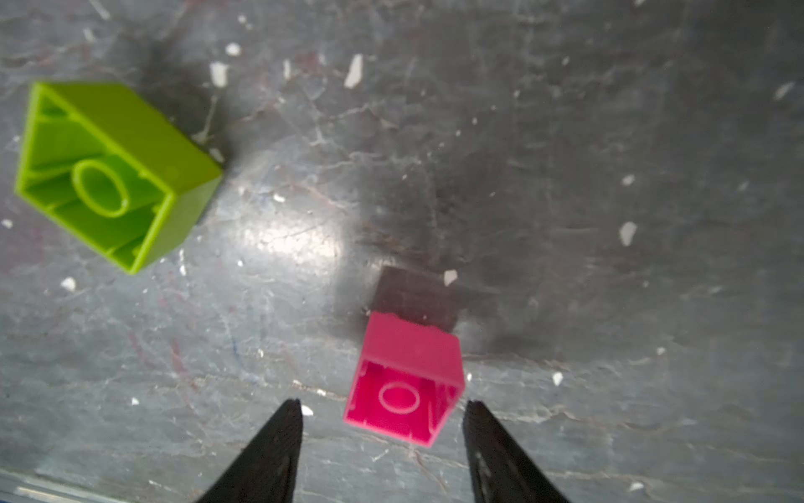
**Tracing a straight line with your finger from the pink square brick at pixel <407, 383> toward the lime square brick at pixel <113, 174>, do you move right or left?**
left

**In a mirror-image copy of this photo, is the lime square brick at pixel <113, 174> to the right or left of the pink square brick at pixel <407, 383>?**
right

